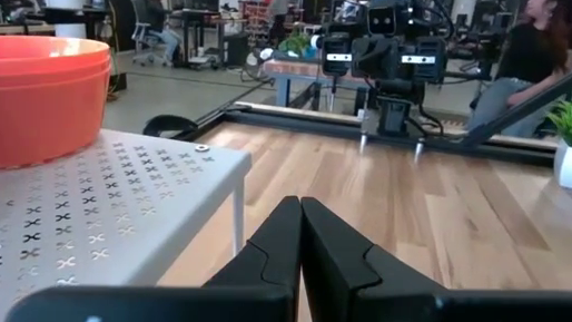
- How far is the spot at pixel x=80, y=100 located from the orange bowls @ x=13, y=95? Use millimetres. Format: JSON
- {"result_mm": 38}
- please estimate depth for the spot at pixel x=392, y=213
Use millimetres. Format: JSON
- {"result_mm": 465}
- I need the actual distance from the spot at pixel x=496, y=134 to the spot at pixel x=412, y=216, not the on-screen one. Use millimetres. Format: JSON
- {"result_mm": 462}
